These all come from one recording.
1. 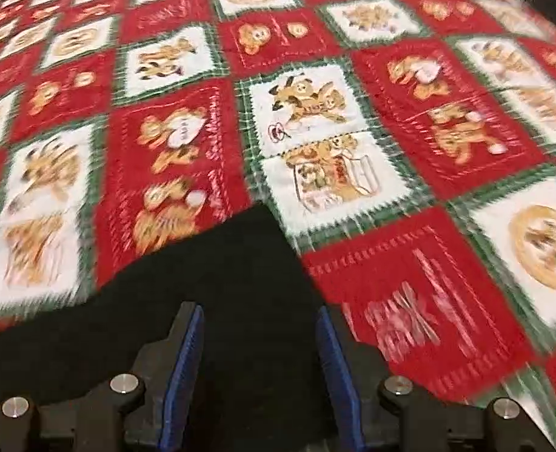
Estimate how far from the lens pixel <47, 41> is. about 34.3 centimetres
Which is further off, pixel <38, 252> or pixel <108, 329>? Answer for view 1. pixel <38, 252>
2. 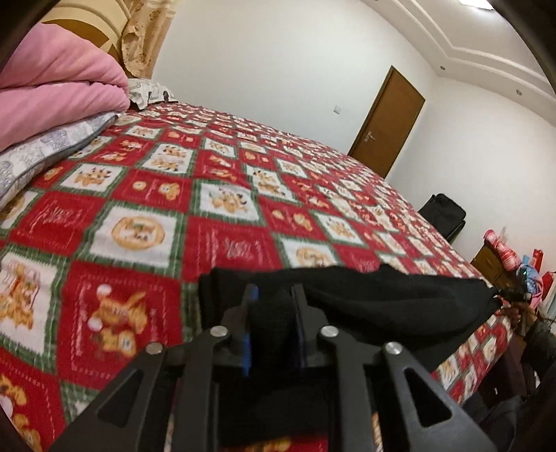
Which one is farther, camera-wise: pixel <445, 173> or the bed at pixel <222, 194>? pixel <445, 173>
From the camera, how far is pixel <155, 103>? about 74.1 centimetres
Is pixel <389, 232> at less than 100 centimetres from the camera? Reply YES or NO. YES
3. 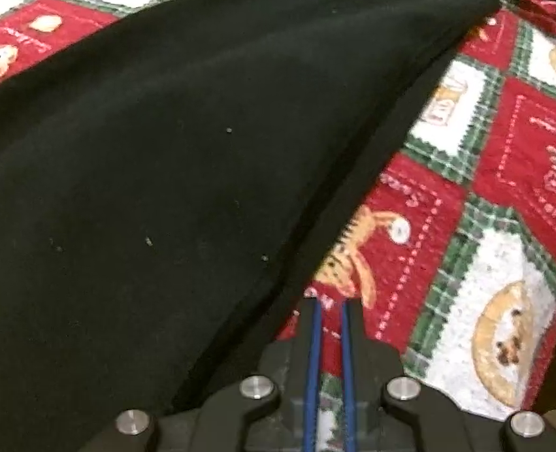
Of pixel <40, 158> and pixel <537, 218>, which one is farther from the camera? pixel <537, 218>
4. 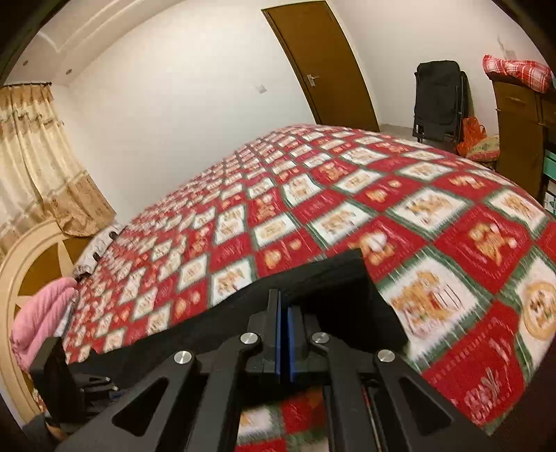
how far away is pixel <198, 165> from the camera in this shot about 216.6 centimetres
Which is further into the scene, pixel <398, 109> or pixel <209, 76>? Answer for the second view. pixel <398, 109>
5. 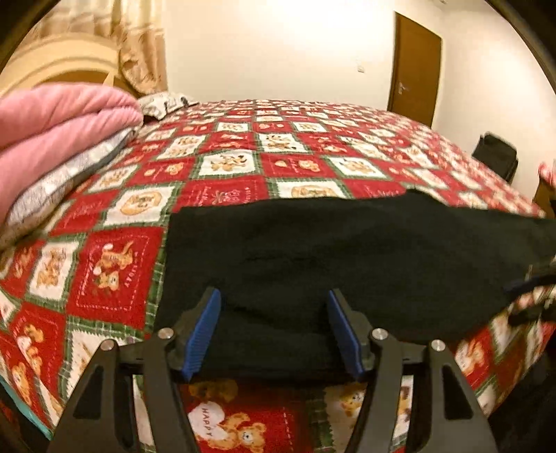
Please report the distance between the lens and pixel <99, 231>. about 16.9 centimetres
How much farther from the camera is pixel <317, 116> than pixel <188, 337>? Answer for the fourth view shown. about 196.8 centimetres
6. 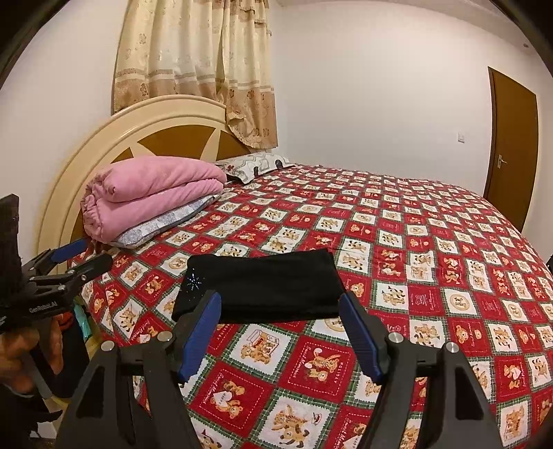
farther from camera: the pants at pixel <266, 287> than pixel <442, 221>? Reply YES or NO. NO
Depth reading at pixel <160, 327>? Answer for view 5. about 10.1 centimetres
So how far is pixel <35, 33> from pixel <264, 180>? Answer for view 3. about 17.6 centimetres
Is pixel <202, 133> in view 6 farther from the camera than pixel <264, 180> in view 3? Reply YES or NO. YES
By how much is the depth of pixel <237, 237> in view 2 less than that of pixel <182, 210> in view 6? 48.0 centimetres
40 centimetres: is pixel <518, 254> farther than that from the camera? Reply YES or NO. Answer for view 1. NO
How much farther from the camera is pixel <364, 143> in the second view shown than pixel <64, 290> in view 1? 231.0 centimetres
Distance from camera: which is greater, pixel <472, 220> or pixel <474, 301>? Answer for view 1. pixel <472, 220>
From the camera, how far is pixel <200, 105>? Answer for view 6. about 105.4 centimetres
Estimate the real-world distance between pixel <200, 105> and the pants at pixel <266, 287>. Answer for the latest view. about 121.3 centimetres
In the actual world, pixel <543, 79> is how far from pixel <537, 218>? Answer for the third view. about 10.4 centimetres
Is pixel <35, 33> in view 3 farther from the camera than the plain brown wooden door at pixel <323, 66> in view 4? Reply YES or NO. NO
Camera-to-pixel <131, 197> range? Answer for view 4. about 206.6 centimetres
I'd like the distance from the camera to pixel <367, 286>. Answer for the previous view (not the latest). about 12.6 centimetres
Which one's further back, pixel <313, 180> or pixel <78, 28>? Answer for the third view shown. pixel <78, 28>
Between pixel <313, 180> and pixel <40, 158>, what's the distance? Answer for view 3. about 10.5 centimetres
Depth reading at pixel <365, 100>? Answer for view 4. about 220.2 centimetres
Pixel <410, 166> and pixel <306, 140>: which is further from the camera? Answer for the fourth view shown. pixel <306, 140>
